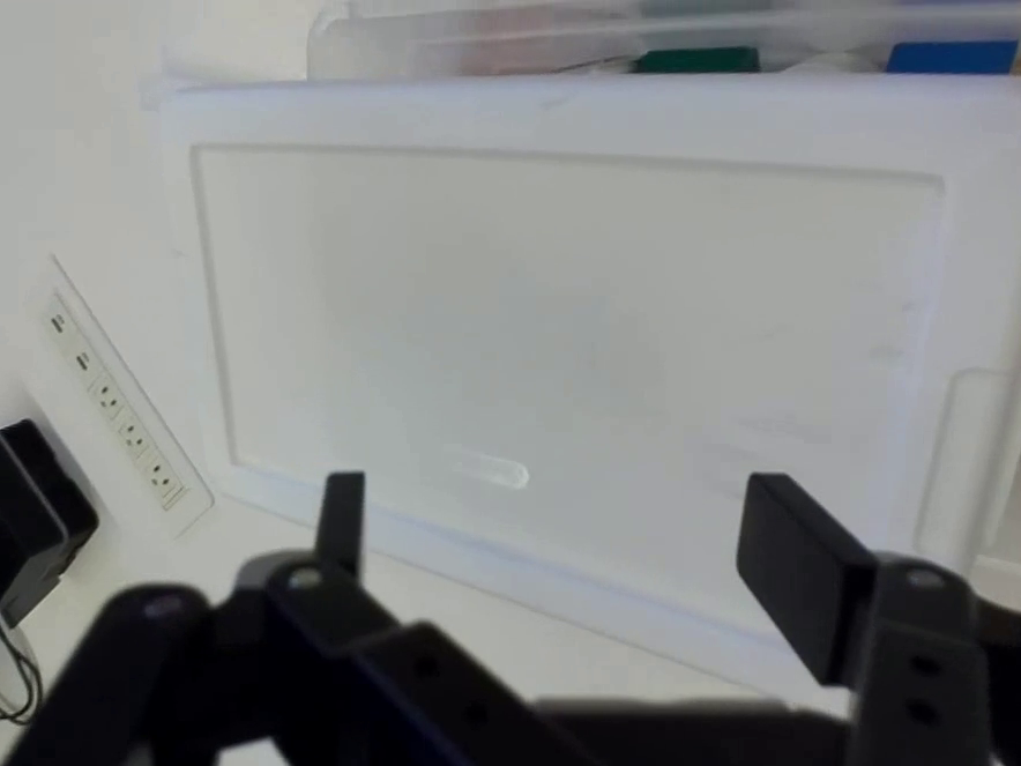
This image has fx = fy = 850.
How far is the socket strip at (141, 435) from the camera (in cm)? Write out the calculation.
Physical size ≈ 22.1 cm
Opposite edges: (49, 295), (196, 519)
Size in the image = √((196 - 49)² + (519 - 295)²) = 268 px
Distance from the camera = focal length × physical size / size in the image = 850 × 22.1 / 268 = 70.1 cm
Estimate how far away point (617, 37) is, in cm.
36.2
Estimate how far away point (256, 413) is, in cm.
42.4
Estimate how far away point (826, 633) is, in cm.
13.3
